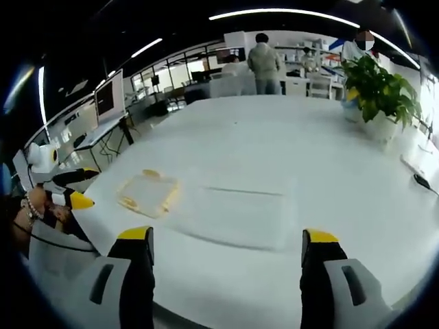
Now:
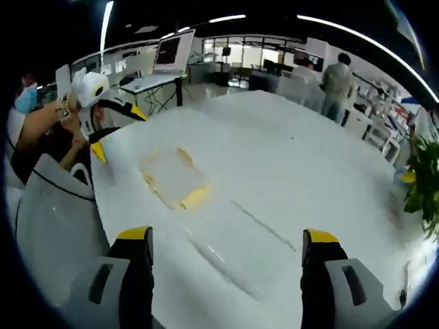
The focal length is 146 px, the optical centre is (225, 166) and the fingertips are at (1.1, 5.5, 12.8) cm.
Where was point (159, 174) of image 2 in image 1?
[136, 195]
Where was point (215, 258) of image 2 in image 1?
[216, 237]
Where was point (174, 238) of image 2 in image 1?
[170, 238]
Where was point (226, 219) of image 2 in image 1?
[207, 203]
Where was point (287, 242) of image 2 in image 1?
[276, 194]
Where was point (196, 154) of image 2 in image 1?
[161, 169]
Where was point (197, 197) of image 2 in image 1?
[175, 197]
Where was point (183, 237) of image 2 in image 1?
[177, 233]
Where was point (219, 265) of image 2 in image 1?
[222, 240]
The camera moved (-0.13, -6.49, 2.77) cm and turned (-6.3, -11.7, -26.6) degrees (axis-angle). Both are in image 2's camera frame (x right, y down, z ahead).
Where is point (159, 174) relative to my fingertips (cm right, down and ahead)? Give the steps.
In image 1: (136, 195)
Lens distortion: noticeable, but triangulation still works here
Corrected for the turn = (136, 195) rotated by (6.3, 11.7, 26.6) degrees = (172, 145)
Parallax in y = 145 − 174 = -29 px
Pixels from centre = 145 − 166 = -21 px
Depth = (focal length × move down − pixels from centre × move ahead) ÷ parallax = (146 × (-6.49) − (-21) × 2.77) ÷ (-29) = (-947.54 − (-58.17)) ÷ (-29) = -889.37 ÷ (-29) = 30.7 cm
Right of the camera ≈ -14.9 cm
Down from the camera ≈ 1.8 cm
From the fingertips = (right, down, depth) − fingertips = (-14.9, 1.8, 30.7) − (1.1, 5.5, 12.8) = (-16.0, -3.7, 17.9) cm
Would the fingertips close on that exact spot? no
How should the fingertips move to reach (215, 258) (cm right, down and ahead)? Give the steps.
In image 1: (216, 237)
Lens distortion: too large to triangulate
Depth by eye ≈ 19.0 cm
Right of the camera ≈ -1.4 cm
Down from the camera ≈ 14.1 cm
From the fingertips = (right, down, depth) − fingertips = (-1.4, 14.1, 19.0) − (1.1, 5.5, 12.8) = (-2.5, 8.6, 6.2) cm
Would the fingertips close on that exact spot? no
